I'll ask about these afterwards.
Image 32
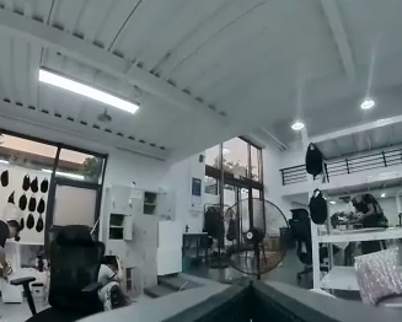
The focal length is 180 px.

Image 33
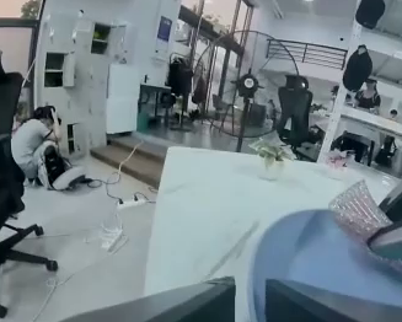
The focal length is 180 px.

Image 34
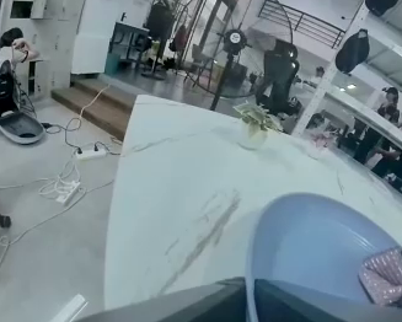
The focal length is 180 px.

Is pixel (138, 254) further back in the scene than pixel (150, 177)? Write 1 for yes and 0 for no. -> 0
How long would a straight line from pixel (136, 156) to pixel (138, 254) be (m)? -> 0.12 meters
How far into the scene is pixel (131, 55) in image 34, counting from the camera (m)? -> 3.21 meters
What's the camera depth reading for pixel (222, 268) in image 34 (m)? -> 0.12 meters
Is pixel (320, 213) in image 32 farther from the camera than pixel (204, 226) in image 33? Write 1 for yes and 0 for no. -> 1
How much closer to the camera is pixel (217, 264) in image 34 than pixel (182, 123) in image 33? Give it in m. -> 3.95 meters
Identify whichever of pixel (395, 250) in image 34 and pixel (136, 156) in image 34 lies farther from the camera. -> Pixel (136, 156) in image 34
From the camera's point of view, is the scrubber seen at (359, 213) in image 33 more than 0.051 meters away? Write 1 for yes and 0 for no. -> 1
